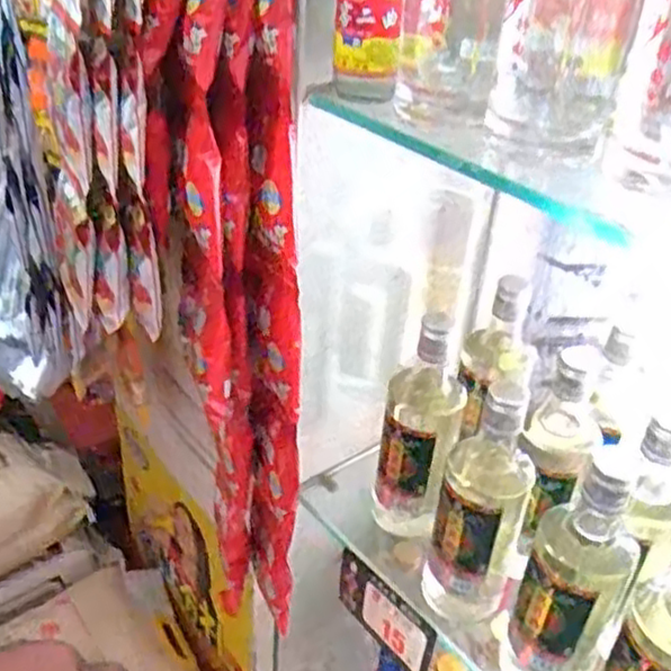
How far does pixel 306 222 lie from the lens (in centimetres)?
87.3

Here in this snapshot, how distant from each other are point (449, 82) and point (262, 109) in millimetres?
126

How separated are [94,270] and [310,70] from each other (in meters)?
0.210

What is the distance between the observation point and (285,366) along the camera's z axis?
0.598m

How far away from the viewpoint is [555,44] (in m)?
0.425

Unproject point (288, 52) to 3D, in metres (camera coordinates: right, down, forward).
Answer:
(-0.030, -0.184, 0.509)

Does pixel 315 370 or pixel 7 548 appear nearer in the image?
pixel 315 370

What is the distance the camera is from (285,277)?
0.564 meters

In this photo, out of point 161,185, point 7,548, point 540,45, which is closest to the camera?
point 540,45

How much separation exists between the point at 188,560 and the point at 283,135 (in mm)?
716

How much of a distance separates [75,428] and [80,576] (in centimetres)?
23.6

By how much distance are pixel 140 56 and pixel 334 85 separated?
0.447 feet

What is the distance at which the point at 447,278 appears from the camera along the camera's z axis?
2.598 feet

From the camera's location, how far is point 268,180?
0.540 metres

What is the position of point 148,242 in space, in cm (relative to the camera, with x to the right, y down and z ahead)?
(-13.3, -6.6, 55.1)

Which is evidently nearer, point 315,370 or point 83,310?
point 83,310

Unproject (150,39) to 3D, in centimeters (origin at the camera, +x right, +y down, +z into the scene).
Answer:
(-11.5, -18.4, 48.6)

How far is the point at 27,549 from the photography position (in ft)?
3.586

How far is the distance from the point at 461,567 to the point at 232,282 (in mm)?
283

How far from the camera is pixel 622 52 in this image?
421 mm

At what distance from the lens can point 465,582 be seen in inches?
24.14

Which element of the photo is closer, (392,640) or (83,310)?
(83,310)

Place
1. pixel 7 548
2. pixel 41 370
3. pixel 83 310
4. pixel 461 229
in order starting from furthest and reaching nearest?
1. pixel 7 548
2. pixel 41 370
3. pixel 461 229
4. pixel 83 310
